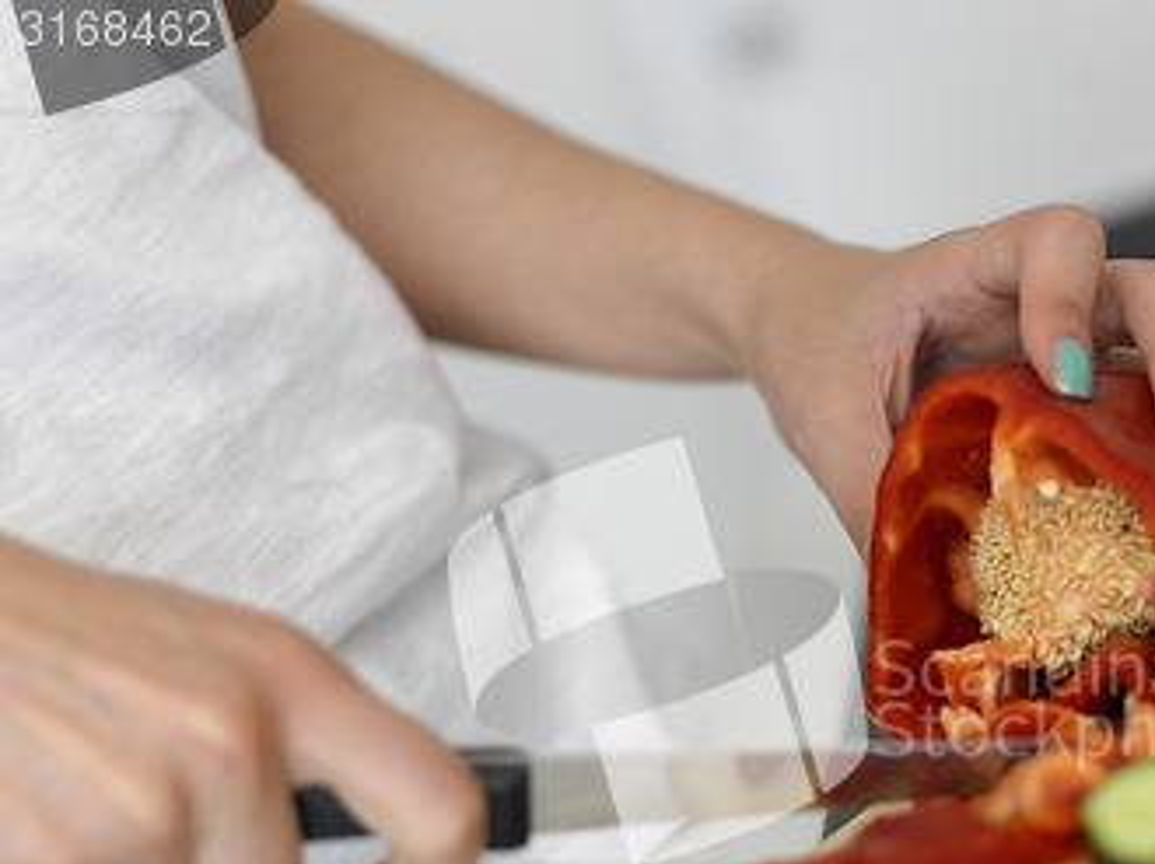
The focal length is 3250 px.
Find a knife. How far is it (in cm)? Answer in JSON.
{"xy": [687, 785], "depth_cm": 66.6}
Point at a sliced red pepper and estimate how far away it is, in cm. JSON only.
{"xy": [1055, 459], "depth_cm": 75.3}
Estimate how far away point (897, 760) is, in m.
0.697
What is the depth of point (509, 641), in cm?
83.5
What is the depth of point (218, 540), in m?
0.778
